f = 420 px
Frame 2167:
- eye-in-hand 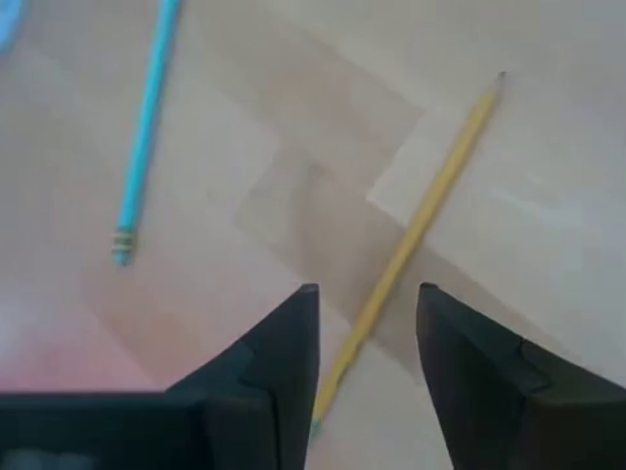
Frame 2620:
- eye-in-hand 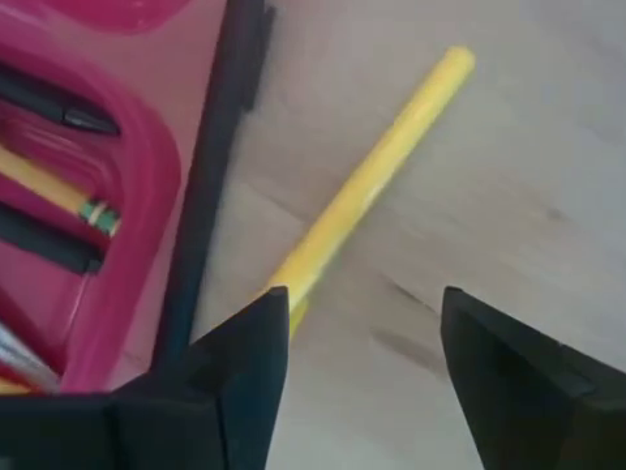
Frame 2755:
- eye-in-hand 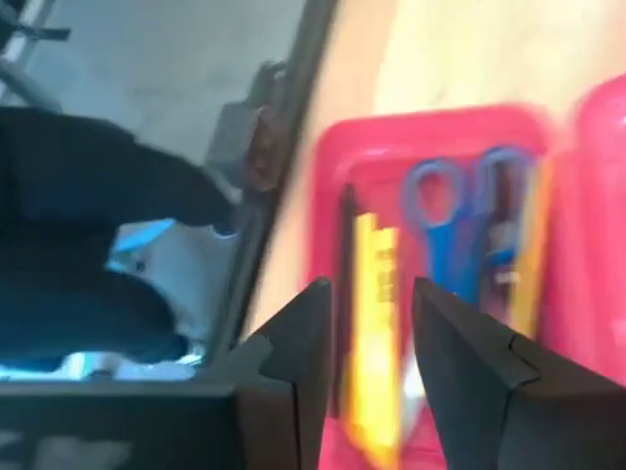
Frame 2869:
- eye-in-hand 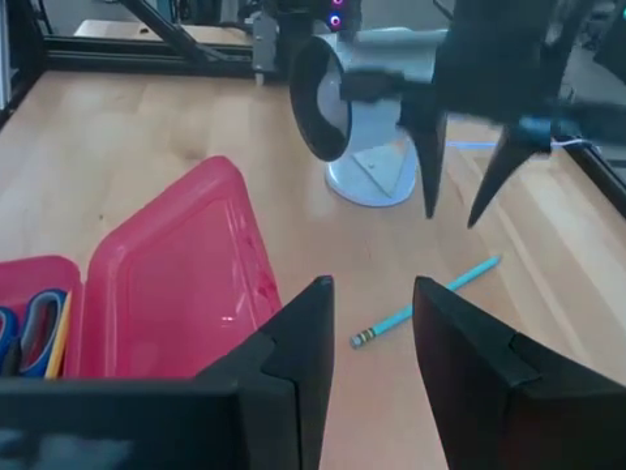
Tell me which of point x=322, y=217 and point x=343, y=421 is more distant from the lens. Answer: Point x=322, y=217.
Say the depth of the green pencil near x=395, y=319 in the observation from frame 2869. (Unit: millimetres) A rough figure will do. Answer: About 348 millimetres.
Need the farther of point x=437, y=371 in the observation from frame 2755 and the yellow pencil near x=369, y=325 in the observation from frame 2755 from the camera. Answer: The yellow pencil near x=369, y=325 in the observation from frame 2755.
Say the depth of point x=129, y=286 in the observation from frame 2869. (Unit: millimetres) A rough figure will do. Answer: About 312 millimetres.
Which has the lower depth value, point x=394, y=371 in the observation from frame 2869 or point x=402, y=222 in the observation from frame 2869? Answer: Point x=394, y=371 in the observation from frame 2869.
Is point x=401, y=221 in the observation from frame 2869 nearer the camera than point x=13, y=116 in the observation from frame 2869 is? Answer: Yep.
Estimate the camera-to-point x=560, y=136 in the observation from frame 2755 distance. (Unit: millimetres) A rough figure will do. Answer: About 217 millimetres.
